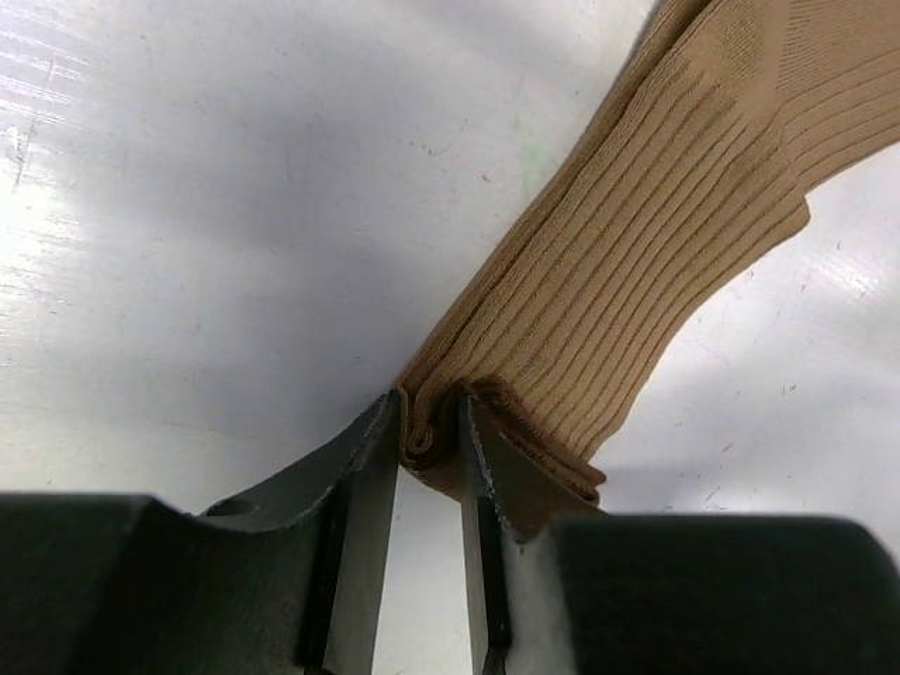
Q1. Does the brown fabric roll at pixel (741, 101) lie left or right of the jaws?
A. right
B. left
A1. A

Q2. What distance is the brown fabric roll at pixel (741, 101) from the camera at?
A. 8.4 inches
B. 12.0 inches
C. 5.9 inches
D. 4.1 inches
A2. C

